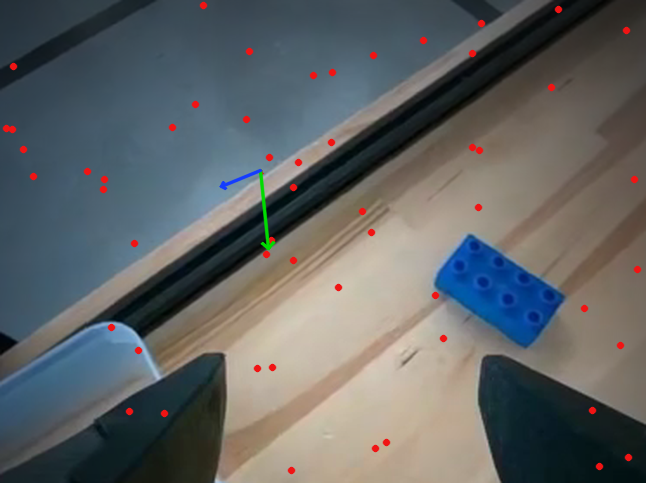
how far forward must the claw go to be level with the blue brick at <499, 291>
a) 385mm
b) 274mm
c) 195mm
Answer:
c)
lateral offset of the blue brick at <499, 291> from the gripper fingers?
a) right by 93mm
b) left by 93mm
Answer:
a)
